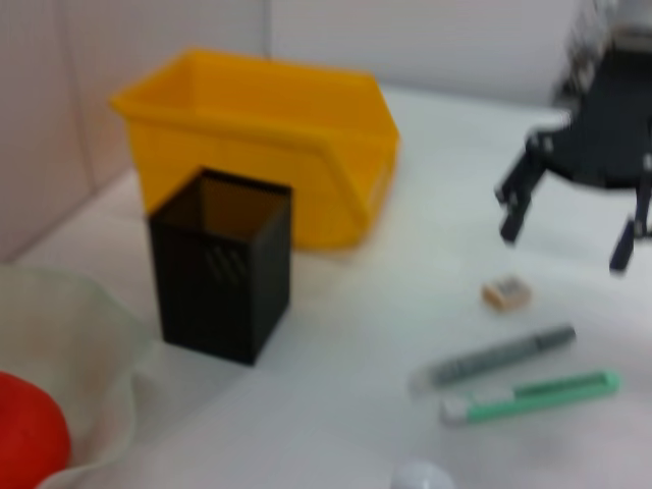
<question>How much farther from the viewer is pixel (361, 69) than pixel (140, 220)? Report lengths in cm.</question>
<answer>approx. 28.0 cm</answer>
<question>Check which of pixel (489, 339) and pixel (555, 272) is farther from the camera.</question>
<answer>pixel (555, 272)</answer>
<question>Is the camera more than 120 cm away from pixel (50, 227)?</question>
<answer>no</answer>
<question>Q: distance between pixel (140, 220) and pixel (489, 339)? Report lengths in cm.</question>
<answer>approx. 33.9 cm</answer>
<question>Pick the farther one: pixel (183, 102) or pixel (217, 138).</question>
<answer>pixel (183, 102)</answer>
<question>Measure pixel (361, 69) to pixel (555, 272), straight line. Report lengths in cm.</question>
<answer>approx. 44.6 cm</answer>
